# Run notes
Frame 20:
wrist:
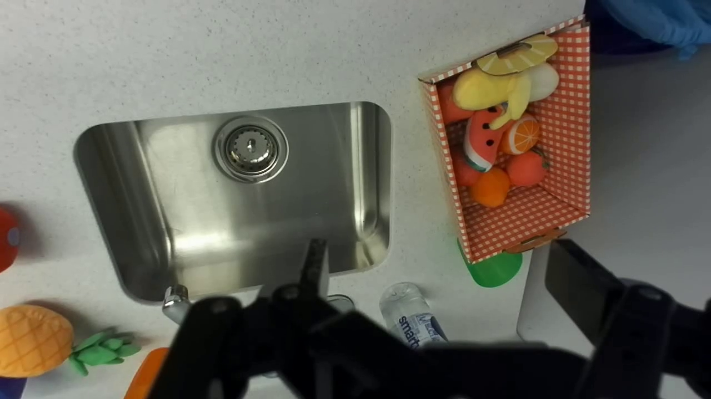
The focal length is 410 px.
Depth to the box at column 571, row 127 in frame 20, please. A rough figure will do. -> Roughly 50 cm
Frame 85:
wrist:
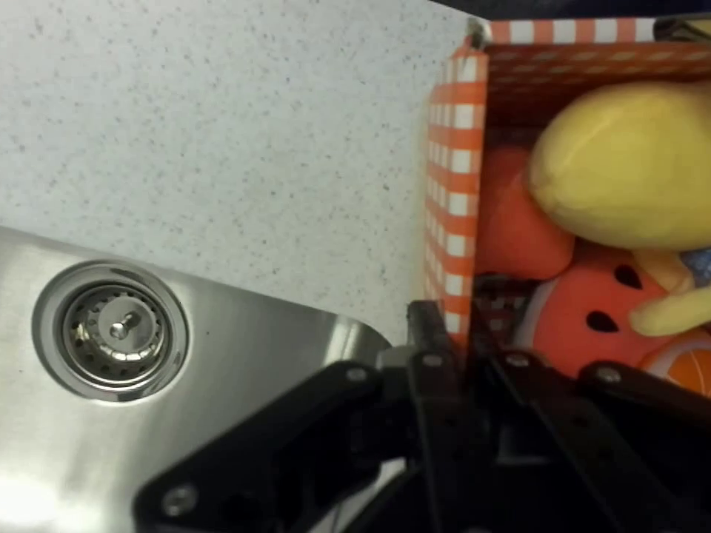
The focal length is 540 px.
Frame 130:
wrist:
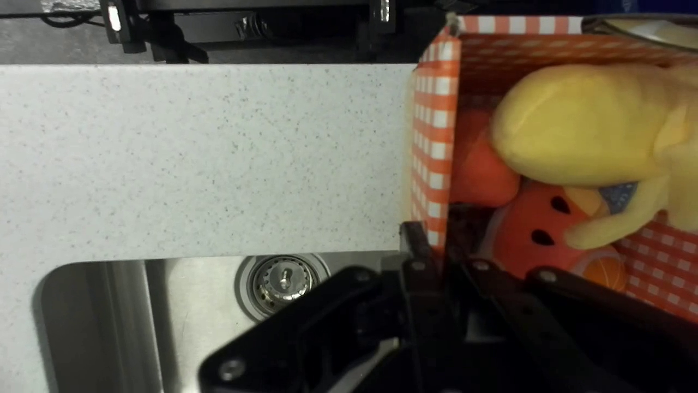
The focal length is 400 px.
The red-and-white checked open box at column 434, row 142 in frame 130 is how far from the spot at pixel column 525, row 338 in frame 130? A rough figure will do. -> Roughly 7 cm
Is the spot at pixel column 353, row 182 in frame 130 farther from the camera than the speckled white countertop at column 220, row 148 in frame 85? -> Yes
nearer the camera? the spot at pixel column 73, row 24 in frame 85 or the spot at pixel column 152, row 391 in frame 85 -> The spot at pixel column 73, row 24 in frame 85
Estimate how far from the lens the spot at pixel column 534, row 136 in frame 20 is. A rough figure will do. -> Roughly 53 cm
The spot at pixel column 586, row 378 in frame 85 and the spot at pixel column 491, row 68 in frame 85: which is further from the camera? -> The spot at pixel column 491, row 68 in frame 85
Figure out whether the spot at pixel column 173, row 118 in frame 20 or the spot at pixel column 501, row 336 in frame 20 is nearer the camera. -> The spot at pixel column 173, row 118 in frame 20
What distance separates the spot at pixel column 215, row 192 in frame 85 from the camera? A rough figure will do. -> Roughly 25 cm
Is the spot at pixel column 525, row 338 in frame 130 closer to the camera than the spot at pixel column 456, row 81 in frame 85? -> Yes
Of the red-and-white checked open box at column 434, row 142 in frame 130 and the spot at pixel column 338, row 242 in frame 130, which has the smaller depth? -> The red-and-white checked open box at column 434, row 142 in frame 130
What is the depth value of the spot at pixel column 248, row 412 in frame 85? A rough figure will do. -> Roughly 44 cm
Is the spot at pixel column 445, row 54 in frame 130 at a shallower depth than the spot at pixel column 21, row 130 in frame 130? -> Yes
